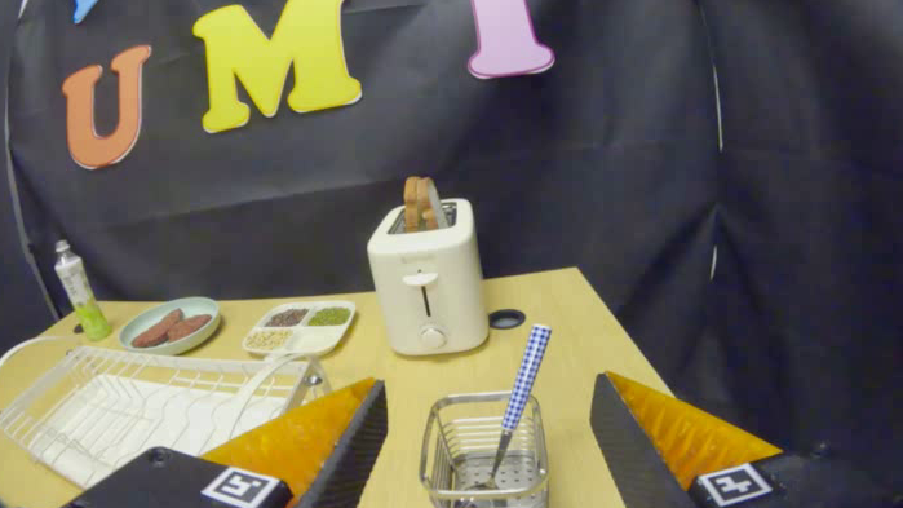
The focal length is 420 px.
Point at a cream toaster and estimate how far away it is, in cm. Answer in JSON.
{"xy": [424, 261], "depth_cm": 45.0}
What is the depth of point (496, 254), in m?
0.845
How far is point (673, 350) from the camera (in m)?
0.933
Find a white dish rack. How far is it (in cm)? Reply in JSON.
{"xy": [206, 403], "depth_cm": 34.3}
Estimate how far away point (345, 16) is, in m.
0.683
